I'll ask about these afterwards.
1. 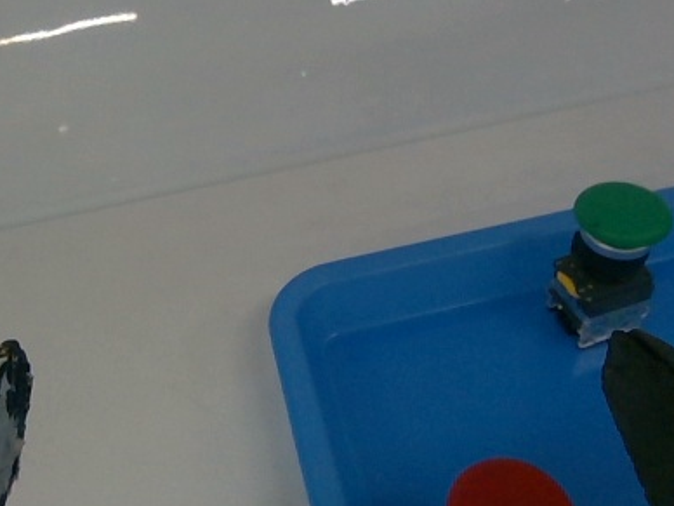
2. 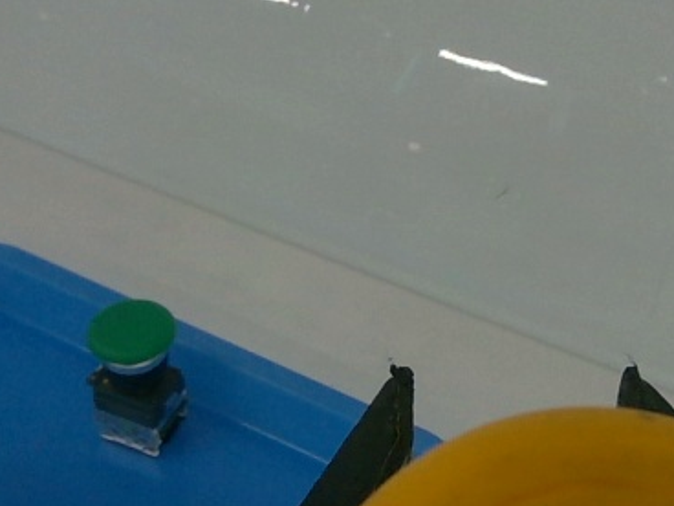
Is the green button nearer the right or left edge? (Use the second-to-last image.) right
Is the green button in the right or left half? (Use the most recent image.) left
